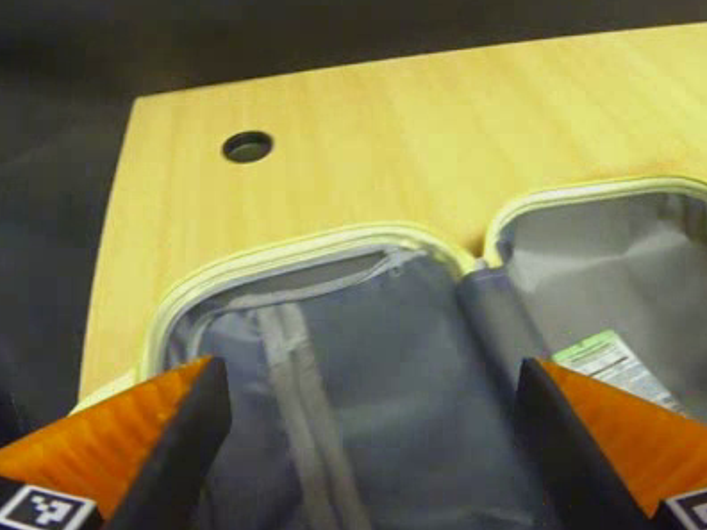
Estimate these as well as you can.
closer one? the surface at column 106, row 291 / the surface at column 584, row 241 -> The surface at column 584, row 241
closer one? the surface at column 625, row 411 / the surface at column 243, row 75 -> The surface at column 625, row 411
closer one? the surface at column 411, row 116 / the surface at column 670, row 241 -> The surface at column 670, row 241
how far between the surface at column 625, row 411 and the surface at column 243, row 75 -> 57.4 cm
